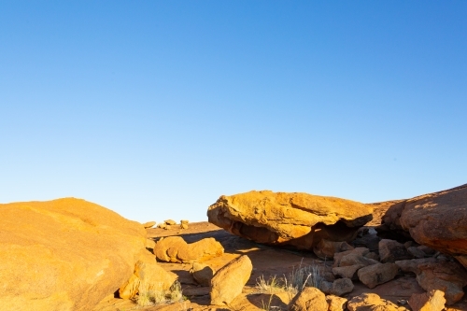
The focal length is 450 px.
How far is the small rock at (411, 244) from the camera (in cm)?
1089.1
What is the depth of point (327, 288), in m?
8.672
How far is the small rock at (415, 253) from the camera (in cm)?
991.4
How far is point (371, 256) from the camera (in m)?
10.578
